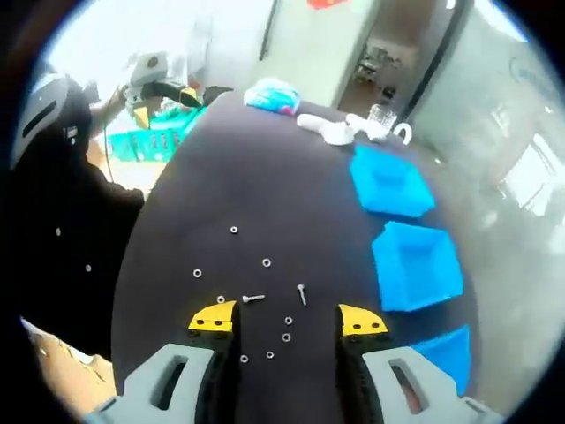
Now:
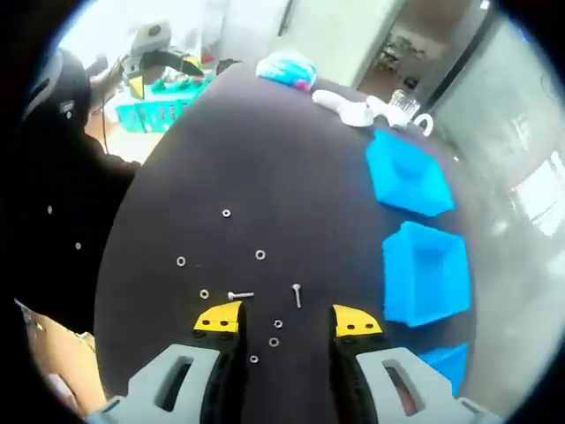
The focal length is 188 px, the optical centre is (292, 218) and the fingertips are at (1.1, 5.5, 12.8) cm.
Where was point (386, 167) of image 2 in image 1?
[368, 178]
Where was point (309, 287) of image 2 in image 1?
[312, 287]
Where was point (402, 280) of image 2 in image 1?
[392, 272]
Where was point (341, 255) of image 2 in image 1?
[336, 258]
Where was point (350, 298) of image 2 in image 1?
[349, 295]
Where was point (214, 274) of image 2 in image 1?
[227, 282]
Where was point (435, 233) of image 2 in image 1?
[420, 230]
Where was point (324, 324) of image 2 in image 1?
[330, 323]
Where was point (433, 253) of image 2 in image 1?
[421, 248]
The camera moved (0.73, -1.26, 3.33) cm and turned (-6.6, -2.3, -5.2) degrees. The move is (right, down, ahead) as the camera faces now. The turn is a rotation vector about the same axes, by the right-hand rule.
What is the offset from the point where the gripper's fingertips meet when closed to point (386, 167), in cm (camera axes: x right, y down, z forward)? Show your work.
In image 1: (368, 178)
Lens distortion: too large to triangulate
Depth by eye ~ 24.6 cm
Right of the camera ~ 13.9 cm
Down from the camera ~ -7.5 cm
From the fingertips = (right, down, depth) - fingertips = (13.9, -7.5, 24.6) - (1.1, 5.5, 12.8) = (12.8, -13.0, 11.8) cm
Would the fingertips close on that exact spot? no
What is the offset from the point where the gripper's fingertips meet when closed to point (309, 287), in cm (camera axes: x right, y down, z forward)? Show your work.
In image 1: (312, 287)
Lens distortion: small
With the camera's turn undone = (312, 287) rotated by (6.6, 2.3, 5.2) degrees = (314, 265)
Parallax in y = 265 - 287 = -22 px
Pixels from centre = 265 - 218 = 47 px
Depth = (focal length * move down - pixels from centre * move ahead) / parallax = (188 * (-1.26) - 47 * 3.33) / (-22) = (-236.88 - 156.51) / (-22) = -393.39 / (-22) = 17.9 cm
Right of the camera ~ 1.7 cm
Down from the camera ~ 6.9 cm
From the fingertips = (right, down, depth) - fingertips = (1.7, 6.9, 17.9) - (1.1, 5.5, 12.8) = (0.6, 1.4, 5.1) cm
Would the fingertips close on that exact spot? no
